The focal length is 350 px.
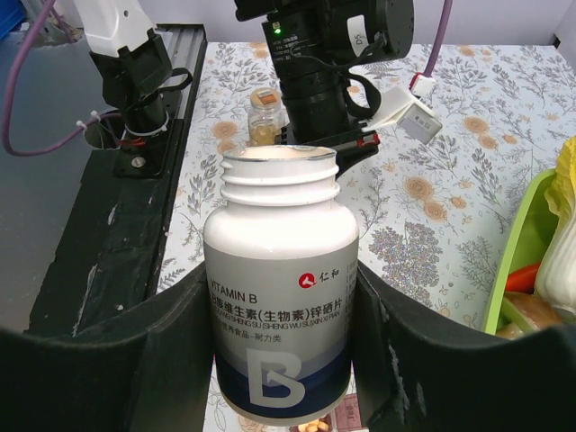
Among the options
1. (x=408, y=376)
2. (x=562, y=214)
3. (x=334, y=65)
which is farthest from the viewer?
(x=562, y=214)

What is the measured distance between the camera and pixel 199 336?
0.353 ft

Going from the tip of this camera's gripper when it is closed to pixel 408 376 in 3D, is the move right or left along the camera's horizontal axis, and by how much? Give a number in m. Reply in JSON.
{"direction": "right", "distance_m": 0.026}

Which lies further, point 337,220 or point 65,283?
point 65,283

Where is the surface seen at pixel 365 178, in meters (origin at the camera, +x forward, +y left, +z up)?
(0.500, -0.109, 0.058)

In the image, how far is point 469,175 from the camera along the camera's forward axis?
19.95 inches

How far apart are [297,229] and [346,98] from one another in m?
0.27

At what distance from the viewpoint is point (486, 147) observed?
21.30 inches

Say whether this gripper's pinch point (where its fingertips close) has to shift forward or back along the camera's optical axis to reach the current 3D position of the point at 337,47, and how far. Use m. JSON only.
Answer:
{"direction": "forward", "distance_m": 0.122}

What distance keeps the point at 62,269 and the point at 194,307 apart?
0.39 m

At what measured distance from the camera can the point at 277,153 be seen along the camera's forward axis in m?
0.10

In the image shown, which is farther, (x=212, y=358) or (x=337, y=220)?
(x=212, y=358)

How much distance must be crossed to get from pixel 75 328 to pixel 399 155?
473 mm

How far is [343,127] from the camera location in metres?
0.33

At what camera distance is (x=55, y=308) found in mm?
385

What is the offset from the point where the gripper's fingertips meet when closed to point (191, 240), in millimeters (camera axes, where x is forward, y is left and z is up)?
(288, 119, -7)

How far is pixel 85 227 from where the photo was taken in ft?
1.46

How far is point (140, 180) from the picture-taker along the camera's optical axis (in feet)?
1.62

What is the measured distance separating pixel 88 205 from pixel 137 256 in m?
0.11

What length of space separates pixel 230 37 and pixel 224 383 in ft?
2.52

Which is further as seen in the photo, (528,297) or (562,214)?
(562,214)

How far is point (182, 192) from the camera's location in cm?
48.0

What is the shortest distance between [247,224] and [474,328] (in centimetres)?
37.4

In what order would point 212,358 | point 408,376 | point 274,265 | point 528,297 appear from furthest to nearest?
point 528,297
point 212,358
point 274,265
point 408,376

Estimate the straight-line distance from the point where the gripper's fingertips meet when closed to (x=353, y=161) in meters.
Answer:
0.23

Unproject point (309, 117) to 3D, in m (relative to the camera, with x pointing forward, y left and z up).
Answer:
(0.321, -0.019, 0.093)

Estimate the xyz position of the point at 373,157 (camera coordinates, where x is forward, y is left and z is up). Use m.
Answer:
(0.523, -0.125, 0.092)
